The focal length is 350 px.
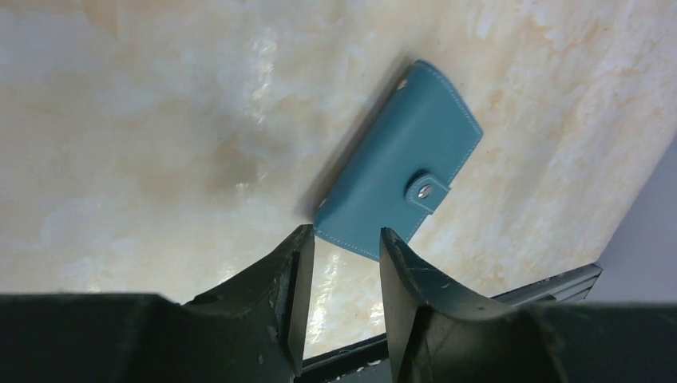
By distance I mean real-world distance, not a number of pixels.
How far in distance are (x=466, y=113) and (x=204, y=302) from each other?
175 millimetres

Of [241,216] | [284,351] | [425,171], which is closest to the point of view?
[284,351]

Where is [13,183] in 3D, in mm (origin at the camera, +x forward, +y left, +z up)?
(113, 109, 3)

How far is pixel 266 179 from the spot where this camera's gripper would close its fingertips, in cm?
4.8

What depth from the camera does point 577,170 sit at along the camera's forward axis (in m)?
0.38

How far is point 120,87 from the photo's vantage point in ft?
0.38

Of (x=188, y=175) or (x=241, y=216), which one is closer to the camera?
(x=188, y=175)

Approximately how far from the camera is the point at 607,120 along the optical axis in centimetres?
36.4

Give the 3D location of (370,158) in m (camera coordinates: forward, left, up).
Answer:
(0.179, -0.013, 0.017)

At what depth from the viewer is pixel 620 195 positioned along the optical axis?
1.698ft

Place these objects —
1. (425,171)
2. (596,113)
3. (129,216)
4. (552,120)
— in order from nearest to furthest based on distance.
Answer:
(129,216) < (425,171) < (552,120) < (596,113)

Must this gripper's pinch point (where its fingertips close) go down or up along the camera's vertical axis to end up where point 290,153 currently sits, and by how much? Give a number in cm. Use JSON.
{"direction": "up", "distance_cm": 3.8}

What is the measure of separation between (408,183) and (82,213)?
0.15 metres

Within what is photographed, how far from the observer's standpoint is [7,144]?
0.353ft

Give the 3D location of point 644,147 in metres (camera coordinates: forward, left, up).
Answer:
(0.479, -0.423, 0.063)

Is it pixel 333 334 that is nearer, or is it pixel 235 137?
pixel 235 137

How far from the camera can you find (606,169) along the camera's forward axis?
1.417 ft

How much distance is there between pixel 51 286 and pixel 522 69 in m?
0.29

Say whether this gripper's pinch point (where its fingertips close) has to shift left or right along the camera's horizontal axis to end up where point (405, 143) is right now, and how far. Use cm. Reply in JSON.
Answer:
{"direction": "right", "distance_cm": 3.2}

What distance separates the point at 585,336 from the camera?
0.03 meters

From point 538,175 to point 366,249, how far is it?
0.22 metres

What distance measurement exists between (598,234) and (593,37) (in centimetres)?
39.4

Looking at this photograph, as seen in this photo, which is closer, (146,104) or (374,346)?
(146,104)

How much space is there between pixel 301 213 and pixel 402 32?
106mm

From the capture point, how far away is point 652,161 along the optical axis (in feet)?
1.76

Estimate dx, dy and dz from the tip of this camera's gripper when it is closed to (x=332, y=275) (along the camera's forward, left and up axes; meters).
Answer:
(0.076, 0.008, -0.035)

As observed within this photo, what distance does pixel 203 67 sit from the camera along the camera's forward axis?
0.13 metres
